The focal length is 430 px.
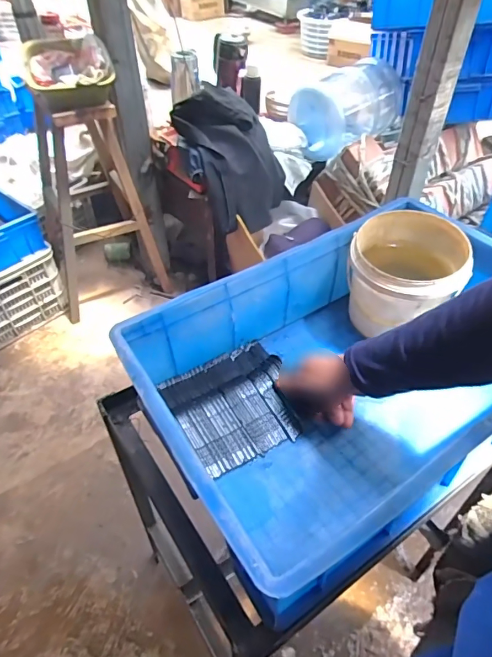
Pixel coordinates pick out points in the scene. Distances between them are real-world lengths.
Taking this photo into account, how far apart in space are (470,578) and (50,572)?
3.201 ft

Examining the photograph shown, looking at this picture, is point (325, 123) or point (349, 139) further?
point (349, 139)

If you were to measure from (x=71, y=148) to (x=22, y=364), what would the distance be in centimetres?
130.1

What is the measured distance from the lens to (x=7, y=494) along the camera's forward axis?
3.906 ft

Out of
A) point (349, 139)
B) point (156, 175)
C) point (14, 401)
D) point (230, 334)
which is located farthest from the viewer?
point (349, 139)

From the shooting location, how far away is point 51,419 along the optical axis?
4.524 feet

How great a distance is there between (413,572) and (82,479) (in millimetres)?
904

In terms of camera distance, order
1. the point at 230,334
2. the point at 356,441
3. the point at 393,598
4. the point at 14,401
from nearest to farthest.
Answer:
the point at 356,441 < the point at 230,334 < the point at 393,598 < the point at 14,401

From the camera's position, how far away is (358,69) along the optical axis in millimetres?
1609

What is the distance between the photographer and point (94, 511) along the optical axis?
1170 millimetres

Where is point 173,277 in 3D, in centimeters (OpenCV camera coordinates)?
(-31.7, -22.3, 189.4)

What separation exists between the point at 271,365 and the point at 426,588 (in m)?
0.783

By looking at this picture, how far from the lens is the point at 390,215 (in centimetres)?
65.3

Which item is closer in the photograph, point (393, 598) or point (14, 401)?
point (393, 598)

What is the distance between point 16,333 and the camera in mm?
1631

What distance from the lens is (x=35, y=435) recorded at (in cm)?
133.5

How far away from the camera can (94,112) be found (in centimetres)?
125.3

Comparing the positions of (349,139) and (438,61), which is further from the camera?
(349,139)

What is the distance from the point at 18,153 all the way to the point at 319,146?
1.301m

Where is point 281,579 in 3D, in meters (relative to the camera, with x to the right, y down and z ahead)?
(0.027, 0.188, 0.325)

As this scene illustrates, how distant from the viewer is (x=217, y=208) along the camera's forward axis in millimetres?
1459

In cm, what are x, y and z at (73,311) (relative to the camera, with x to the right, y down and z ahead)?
(-68.6, -6.7, 172.5)

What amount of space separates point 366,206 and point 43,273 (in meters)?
1.210
